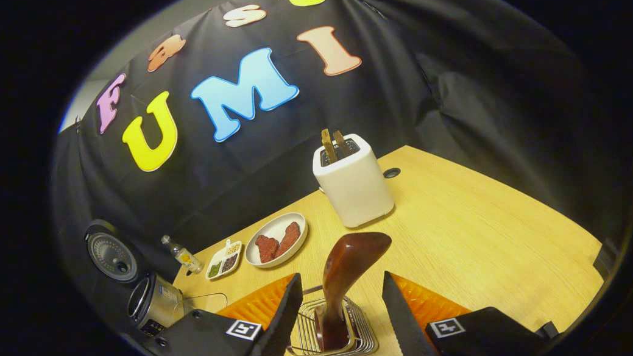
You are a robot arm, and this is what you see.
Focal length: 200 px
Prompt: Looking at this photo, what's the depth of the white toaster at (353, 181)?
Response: 32.9 cm

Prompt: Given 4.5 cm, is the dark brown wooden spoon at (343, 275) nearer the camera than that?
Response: no

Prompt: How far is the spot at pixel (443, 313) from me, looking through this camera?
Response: 6.1 cm

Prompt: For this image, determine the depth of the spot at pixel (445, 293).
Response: 15.9 cm

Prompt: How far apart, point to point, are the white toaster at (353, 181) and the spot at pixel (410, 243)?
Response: 15.4 cm

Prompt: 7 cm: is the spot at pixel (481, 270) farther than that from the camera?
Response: yes

